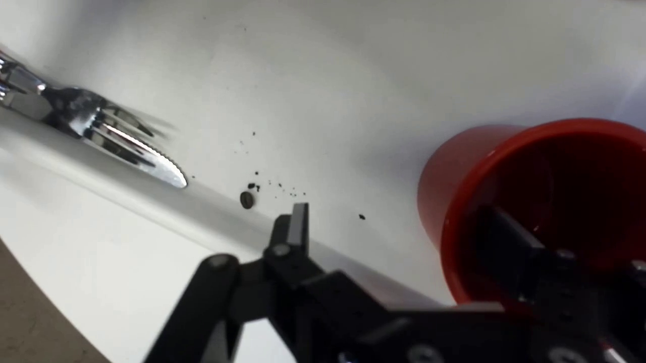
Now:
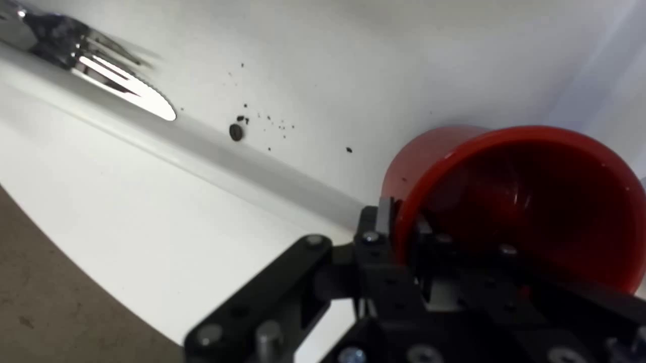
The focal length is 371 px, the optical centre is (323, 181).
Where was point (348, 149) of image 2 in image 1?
[361, 216]
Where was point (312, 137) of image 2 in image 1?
[324, 204]
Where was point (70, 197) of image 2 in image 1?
[78, 263]
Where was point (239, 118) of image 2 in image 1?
[250, 185]
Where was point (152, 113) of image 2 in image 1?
[163, 181]
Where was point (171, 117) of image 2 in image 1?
[182, 184]
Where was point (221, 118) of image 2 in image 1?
[232, 185]
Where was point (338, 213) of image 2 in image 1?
hidden
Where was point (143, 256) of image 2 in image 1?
[148, 324]
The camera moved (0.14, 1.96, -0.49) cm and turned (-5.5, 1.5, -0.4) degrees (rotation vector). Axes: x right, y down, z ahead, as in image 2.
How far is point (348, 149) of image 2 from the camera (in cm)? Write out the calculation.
Same point in image 1: (361, 216)
Lens distortion: small
With the camera's turn undone = (361, 216) rotated by (5.5, -1.5, 0.4) degrees = (351, 180)
Parallax in y = 180 - 149 = 31 px
Pixels from centre = 180 - 181 = -1 px
Depth = (focal length * move down - pixels from centre * move ahead) / parallax = (371 * 1.96 - (-1) * (-0.49)) / 31 = (727.16 - 0.49) / 31 = 726.67 / 31 = 23.4 cm
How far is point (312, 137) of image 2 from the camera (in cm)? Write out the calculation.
Same point in image 1: (324, 204)
Lens distortion: small
With the camera's turn undone = (324, 204) rotated by (5.5, -1.5, 0.4) degrees = (314, 168)
Parallax in y = 168 - 137 = 31 px
Pixels from centre = 168 - 181 = -13 px
Depth = (focal length * move down - pixels from centre * move ahead) / parallax = (371 * 1.96 - (-13) * (-0.49)) / 31 = (727.16 - 6.37) / 31 = 720.79 / 31 = 23.3 cm
